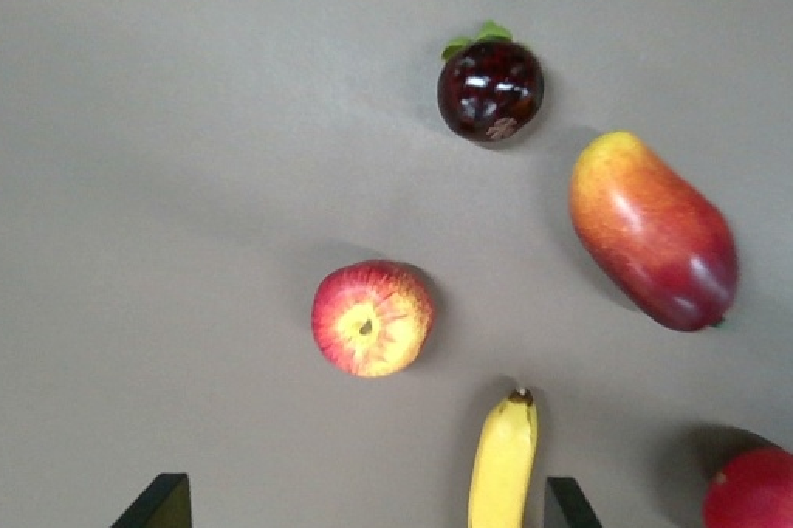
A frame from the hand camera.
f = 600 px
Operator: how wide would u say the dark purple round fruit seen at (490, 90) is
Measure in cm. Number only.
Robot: 6.0
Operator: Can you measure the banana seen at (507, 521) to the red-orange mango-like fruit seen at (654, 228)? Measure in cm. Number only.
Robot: 20.4
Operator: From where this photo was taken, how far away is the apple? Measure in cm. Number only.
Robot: 35.2
